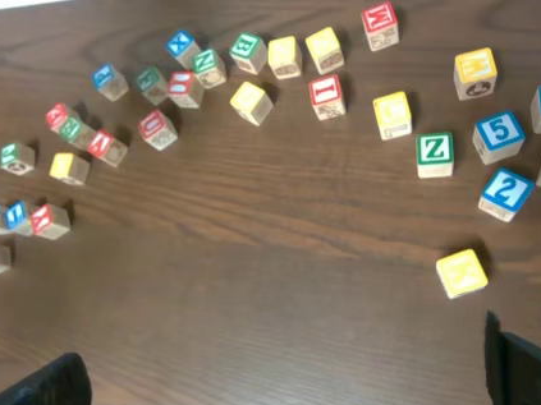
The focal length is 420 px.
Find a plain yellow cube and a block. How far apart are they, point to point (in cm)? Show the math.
Plain yellow cube: at (463, 276), depth ≈ 33.0 cm
Block: at (508, 189), depth ≈ 33.5 cm
Offset in the image plane ≈ 8.0 cm
Depth offset = 33.5 − 33.0 = 0.5 cm
Straight-line distance = √(offset in the image plane² + depth offset²) = √(8.0² + 0.5²) = 8.0 cm
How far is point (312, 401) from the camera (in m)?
0.37
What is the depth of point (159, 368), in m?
0.43
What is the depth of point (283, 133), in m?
0.45
